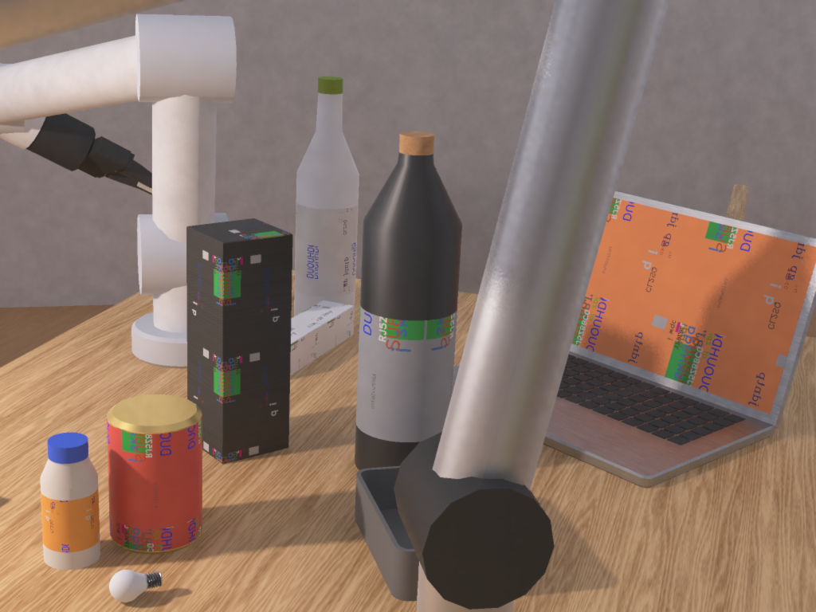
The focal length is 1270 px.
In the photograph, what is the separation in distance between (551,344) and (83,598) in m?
0.433

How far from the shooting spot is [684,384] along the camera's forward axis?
1370mm

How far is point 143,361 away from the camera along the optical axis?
1.416m

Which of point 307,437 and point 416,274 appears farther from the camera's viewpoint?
point 307,437

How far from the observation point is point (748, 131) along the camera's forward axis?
436.1 cm

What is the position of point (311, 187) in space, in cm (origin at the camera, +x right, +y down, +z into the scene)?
(-11.5, -14.1, 151.2)

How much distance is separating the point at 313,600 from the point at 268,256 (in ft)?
1.084

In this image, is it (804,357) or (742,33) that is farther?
(742,33)

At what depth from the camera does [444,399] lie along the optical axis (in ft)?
3.752

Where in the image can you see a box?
(240, 335)

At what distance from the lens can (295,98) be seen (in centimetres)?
395.8

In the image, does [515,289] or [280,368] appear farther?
[280,368]

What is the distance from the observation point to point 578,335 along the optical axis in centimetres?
147.5

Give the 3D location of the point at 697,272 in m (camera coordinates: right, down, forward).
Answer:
(0.315, -0.037, 1.374)

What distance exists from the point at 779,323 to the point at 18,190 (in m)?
3.010

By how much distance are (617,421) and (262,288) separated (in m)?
0.394

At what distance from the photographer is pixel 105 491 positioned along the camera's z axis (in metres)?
1.105

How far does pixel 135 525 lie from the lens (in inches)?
39.02
